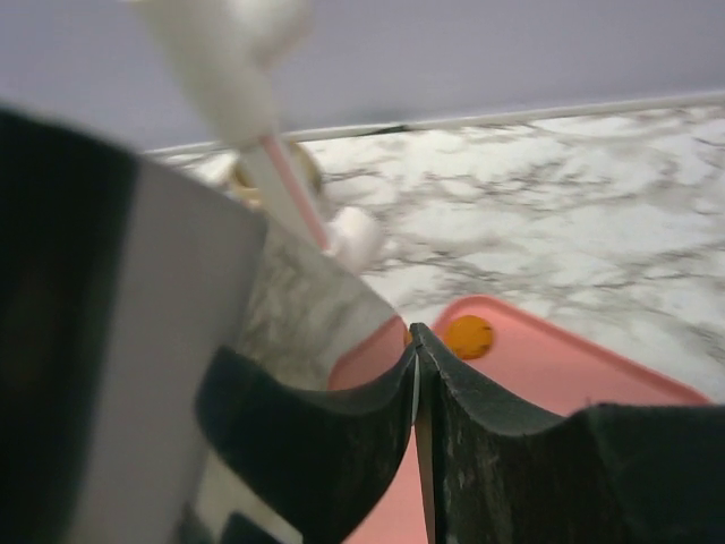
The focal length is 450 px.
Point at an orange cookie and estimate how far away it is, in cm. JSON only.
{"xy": [469, 333], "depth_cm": 38.5}
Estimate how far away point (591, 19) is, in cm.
45.5
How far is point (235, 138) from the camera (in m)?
0.19
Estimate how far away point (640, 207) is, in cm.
41.7
